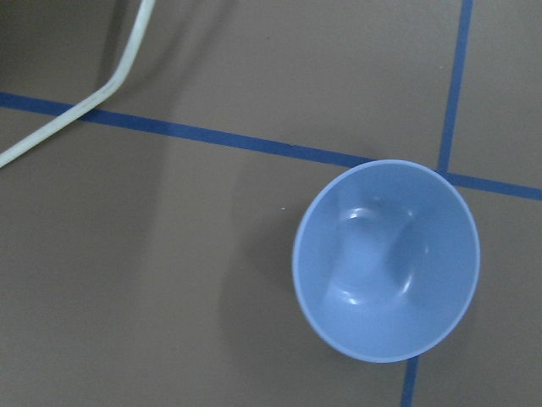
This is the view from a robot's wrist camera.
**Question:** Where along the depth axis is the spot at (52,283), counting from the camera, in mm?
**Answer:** roughly 281 mm

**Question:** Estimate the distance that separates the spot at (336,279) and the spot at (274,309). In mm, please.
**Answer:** roughly 54 mm

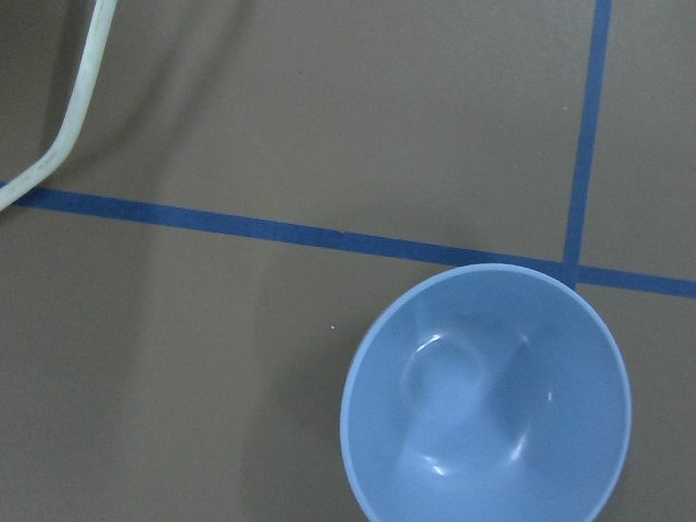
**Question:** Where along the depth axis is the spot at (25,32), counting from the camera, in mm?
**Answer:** roughly 231 mm

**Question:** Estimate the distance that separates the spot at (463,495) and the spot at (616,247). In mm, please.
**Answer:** roughly 157 mm

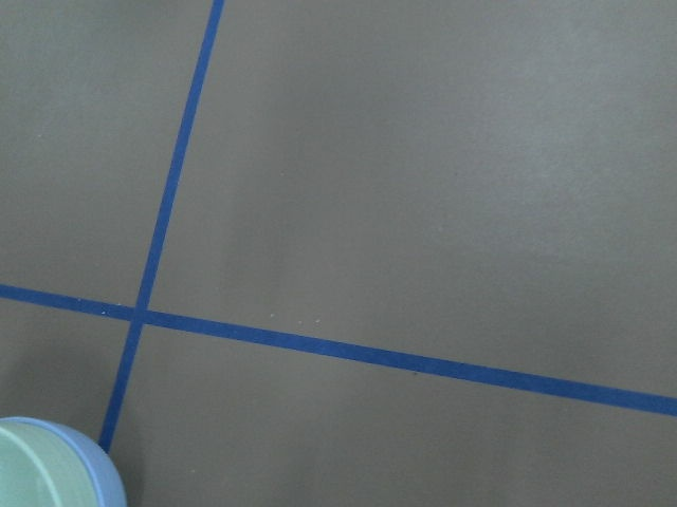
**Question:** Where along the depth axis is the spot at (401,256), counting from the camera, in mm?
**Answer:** roughly 327 mm

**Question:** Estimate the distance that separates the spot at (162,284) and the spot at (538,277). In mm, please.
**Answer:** roughly 258 mm

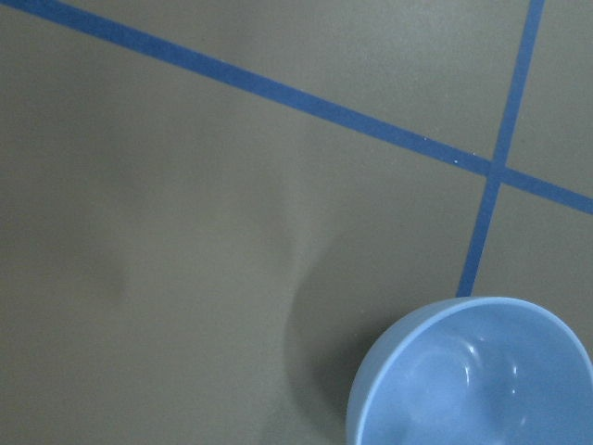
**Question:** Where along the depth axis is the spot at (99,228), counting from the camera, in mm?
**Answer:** roughly 214 mm

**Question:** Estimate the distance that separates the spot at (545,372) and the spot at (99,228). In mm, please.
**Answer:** roughly 247 mm

